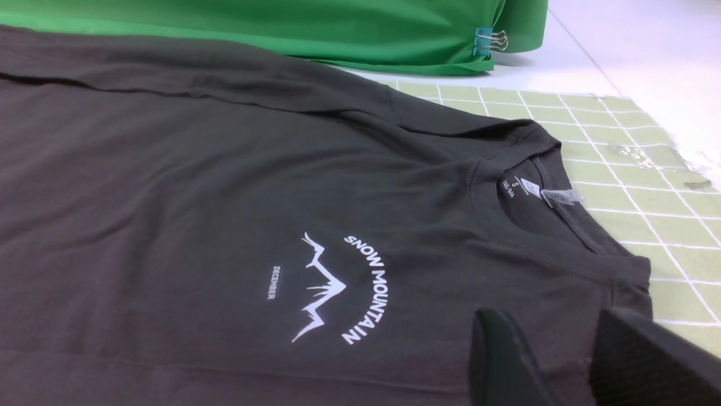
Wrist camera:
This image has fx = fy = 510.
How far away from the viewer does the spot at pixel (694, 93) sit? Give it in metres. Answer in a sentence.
Seen from the camera, the spot at pixel (694, 93) lies at a depth of 0.657 metres.
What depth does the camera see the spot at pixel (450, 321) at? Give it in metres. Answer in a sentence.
From the lens, the spot at pixel (450, 321) is about 0.307 metres away.
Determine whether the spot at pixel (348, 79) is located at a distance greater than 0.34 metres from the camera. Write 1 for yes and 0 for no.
1
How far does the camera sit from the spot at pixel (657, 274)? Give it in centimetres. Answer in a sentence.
From the viewpoint of this photo, the spot at pixel (657, 274) is 36.3 centimetres away.
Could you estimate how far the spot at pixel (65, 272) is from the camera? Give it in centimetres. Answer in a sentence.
Relative to the camera, the spot at pixel (65, 272) sits at a depth of 31.1 centimetres.
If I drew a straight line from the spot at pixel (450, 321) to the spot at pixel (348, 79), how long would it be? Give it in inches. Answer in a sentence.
The segment joining the spot at pixel (450, 321) and the spot at pixel (348, 79) has a length of 12.5 inches.
